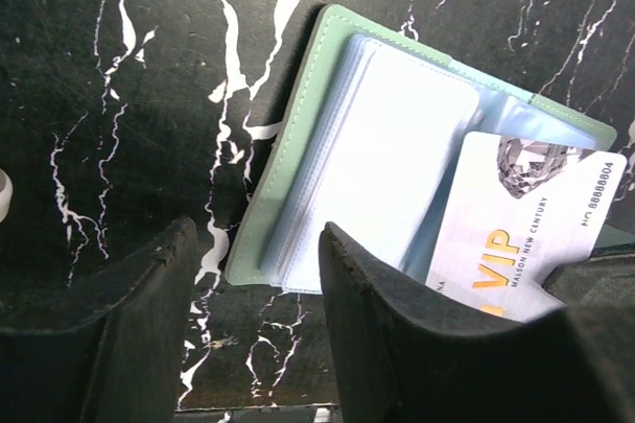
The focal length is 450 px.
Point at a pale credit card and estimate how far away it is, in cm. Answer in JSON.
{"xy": [533, 187], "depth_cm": 16.2}
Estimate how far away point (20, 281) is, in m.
0.15
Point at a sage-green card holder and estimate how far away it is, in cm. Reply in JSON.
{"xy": [343, 25], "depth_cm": 14.6}
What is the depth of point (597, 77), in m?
0.20
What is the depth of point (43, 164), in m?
0.14
